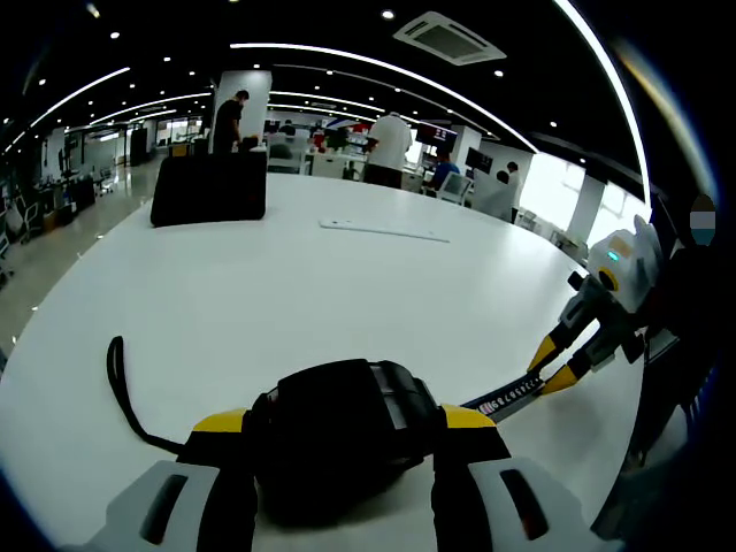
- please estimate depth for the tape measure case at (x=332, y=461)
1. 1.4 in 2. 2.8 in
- 2.
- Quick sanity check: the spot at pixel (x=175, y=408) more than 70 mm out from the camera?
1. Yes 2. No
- 1.
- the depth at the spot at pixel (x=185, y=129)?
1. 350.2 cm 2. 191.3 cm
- 1.
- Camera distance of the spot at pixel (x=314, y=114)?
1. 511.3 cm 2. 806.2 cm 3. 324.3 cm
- 1.
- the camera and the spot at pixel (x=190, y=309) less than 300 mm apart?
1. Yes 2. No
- 1.
